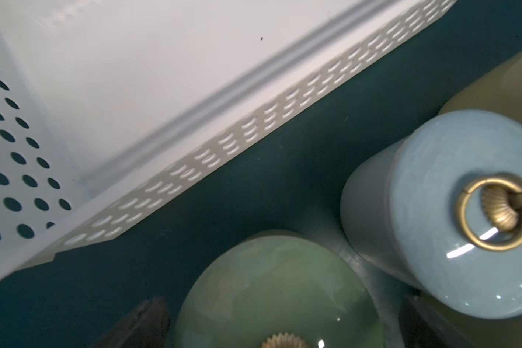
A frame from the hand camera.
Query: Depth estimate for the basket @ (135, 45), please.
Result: It's roughly 18.9 cm from the lens.
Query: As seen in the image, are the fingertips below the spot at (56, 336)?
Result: No.
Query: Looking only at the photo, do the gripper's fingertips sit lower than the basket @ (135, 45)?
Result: Yes.
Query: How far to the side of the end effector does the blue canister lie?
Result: 6.3 cm to the right or so.
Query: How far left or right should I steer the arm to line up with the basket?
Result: Roughly 11.4 cm to the left for the basket.
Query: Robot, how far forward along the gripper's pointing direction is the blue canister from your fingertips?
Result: Approx. 0.9 cm.
